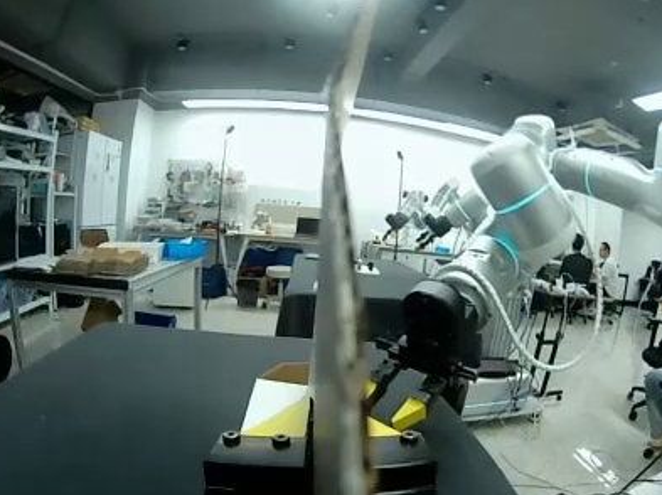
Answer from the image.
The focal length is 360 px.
In camera coordinates, the point at (329,49) has a depth of 4.20 m.
The depth of the point at (393,15) is 3.23 m.
The z-distance from the camera to the point at (491,396) is 1.58 m.
The point at (49,494) and the point at (395,91) are 4.93 m apart.
Comparing the point at (49,494) and the point at (578,268), the smaller distance from the camera belongs to the point at (49,494).
A string stretched from the point at (491,396) to the point at (144,56) would measure 5.46 m.
